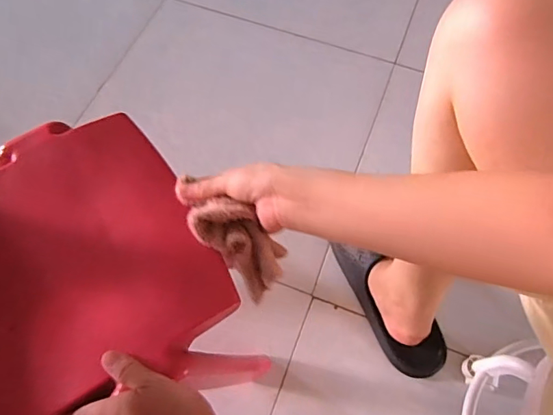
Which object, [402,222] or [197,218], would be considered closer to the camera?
[402,222]

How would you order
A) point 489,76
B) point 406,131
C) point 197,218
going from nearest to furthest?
point 489,76 < point 197,218 < point 406,131

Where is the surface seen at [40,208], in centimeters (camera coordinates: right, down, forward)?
(-25.3, 0.1, 49.4)

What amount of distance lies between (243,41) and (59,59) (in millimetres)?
388

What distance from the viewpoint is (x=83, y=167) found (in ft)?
1.653

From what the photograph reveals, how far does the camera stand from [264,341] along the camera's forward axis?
0.710 meters

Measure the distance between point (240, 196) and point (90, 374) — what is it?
0.213m

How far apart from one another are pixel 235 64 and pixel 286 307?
19.79 inches

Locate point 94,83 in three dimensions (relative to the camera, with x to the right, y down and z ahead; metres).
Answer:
(-0.373, -0.253, 0.952)

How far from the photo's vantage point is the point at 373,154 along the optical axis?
2.882 feet

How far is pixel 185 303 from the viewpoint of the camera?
17.46 inches

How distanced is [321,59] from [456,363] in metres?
0.619

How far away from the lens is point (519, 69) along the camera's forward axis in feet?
1.196

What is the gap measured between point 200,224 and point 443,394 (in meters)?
0.459

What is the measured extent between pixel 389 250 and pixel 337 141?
20.09 inches

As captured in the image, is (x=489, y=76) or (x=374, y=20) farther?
(x=374, y=20)

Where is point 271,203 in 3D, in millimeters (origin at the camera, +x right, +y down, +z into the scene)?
(-5, -4, 442)

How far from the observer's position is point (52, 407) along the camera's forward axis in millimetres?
399

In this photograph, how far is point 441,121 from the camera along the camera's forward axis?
43.9cm

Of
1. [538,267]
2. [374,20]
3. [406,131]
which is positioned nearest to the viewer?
[538,267]

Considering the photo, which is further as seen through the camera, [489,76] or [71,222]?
[71,222]

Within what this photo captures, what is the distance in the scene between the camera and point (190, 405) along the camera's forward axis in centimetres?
36.2

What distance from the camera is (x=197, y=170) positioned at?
83.3 centimetres
